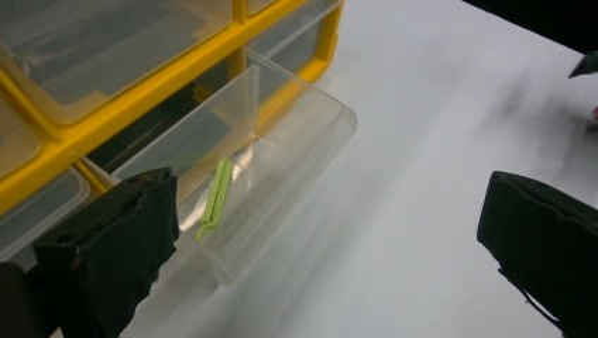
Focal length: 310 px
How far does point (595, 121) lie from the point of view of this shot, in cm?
About 37.0 centimeters
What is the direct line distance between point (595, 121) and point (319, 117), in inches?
About 15.2 inches
